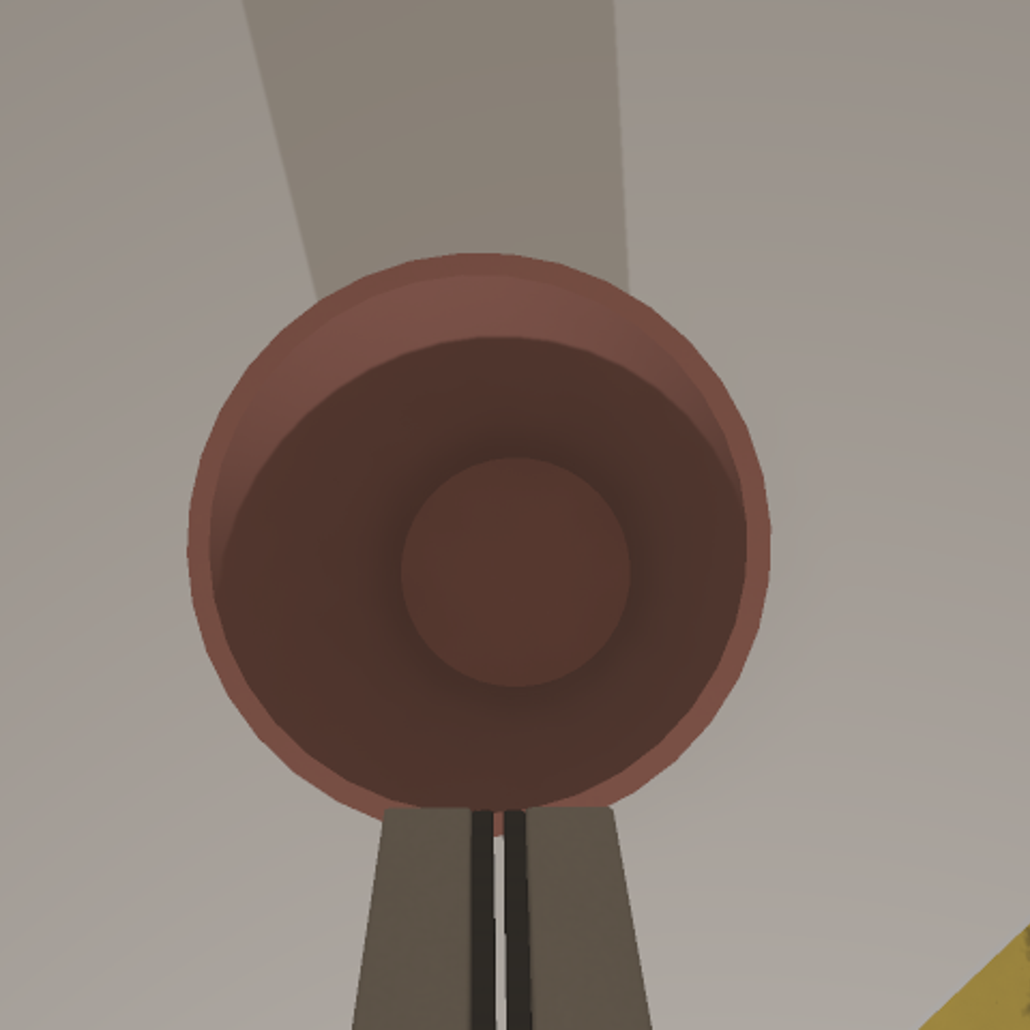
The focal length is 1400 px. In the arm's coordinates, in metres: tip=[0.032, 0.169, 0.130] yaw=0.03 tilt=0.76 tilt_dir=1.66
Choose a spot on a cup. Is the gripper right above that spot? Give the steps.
Cup: at (479, 539)
Where the gripper would land if it went straight down: (517, 810)
Error right in the image ≈ -0.013 m
Error up in the image ≈ 0.041 m
Image right, in the arm's axes = (cos(yaw), sin(yaw)) = (cos(0.03), sin(0.03)) = (1.000, 0.030)
Image up, in the arm's axes = (-sin(yaw), cos(yaw)) = (-0.030, 1.000)
Move = error right · image right + error up · image up = -0.013 · (1.000, 0.030) + 0.041 · (-0.030, 1.000) = (-0.014, 0.041) m
New position = tip + move = (0.032, 0.169) + (-0.014, 0.041) = (0.018, 0.210) m
Distance to move = √((-0.014)² + 0.041²) = 0.043 m
Lined up (within 0.02 m)? 0.043 ≥ 0.02, so no
